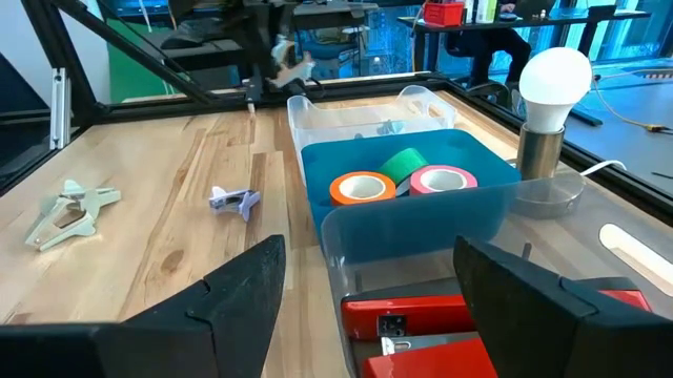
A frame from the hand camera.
remaining stroke from the jaw tips to the teal bin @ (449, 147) (cm) = 28.2
the teal bin lateral offset from jaws (cm) = 11.0 to the right
